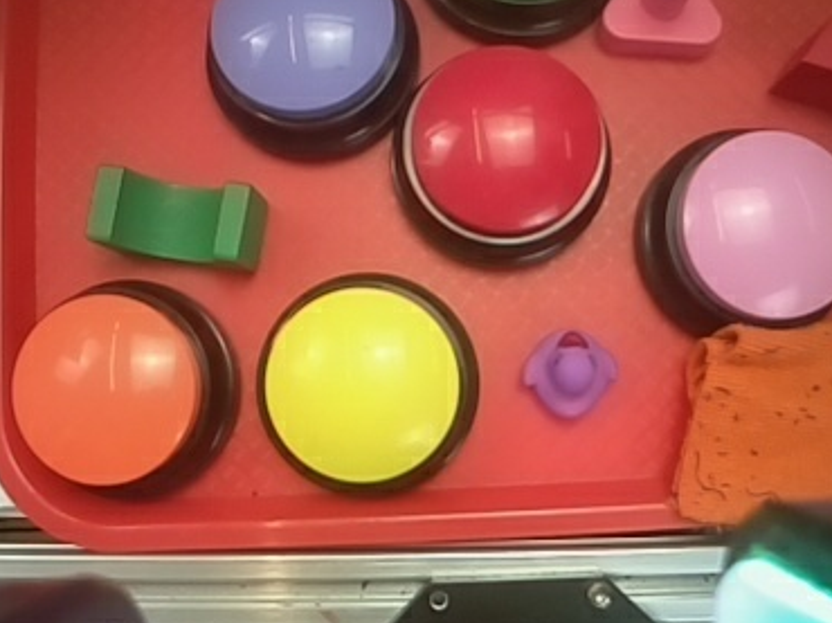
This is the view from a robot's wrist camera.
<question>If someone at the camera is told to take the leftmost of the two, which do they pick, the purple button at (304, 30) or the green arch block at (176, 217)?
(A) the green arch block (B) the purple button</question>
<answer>(A)</answer>
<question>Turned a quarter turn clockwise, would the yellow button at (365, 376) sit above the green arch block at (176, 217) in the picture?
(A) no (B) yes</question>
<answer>(A)</answer>
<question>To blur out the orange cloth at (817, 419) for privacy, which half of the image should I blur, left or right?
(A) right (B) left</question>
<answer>(A)</answer>
